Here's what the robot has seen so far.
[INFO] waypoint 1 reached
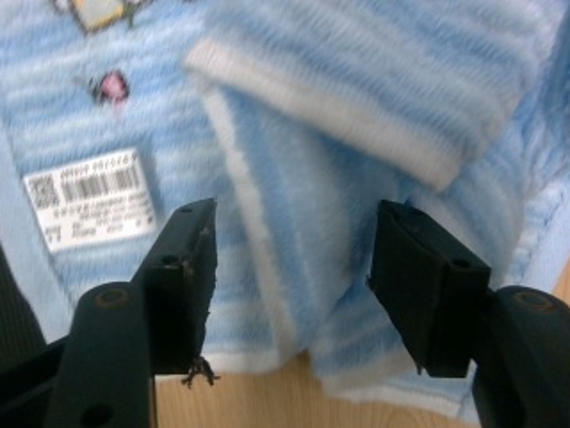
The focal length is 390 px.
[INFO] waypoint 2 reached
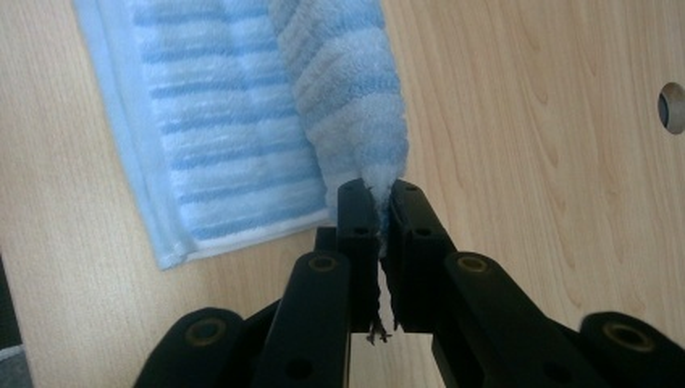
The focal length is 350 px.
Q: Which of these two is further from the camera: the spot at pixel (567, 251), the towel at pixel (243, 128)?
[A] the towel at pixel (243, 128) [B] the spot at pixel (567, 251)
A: [B]
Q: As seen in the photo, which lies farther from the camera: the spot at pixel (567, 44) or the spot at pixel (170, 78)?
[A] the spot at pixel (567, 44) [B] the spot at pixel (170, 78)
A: [A]
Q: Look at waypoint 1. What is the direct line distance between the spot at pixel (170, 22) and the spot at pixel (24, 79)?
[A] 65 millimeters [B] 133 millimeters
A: [A]
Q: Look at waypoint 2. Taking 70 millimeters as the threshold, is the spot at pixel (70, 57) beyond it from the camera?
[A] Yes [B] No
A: [A]
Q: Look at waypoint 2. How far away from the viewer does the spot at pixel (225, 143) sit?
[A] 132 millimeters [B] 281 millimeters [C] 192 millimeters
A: [C]
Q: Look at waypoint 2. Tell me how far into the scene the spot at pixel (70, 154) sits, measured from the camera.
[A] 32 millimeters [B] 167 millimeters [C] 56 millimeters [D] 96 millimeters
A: [B]
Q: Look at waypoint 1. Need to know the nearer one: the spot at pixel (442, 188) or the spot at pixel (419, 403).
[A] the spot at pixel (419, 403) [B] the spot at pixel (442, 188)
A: [B]
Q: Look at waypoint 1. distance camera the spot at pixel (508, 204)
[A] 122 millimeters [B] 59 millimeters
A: [A]
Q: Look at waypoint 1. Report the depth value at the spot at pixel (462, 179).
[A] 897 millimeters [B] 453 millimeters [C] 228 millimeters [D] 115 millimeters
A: [D]
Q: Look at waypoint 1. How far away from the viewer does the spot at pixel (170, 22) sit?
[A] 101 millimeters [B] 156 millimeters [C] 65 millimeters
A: [A]
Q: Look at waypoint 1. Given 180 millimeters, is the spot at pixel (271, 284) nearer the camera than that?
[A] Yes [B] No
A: [A]
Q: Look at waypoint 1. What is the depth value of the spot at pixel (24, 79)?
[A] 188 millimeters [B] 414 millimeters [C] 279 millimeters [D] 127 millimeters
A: [D]
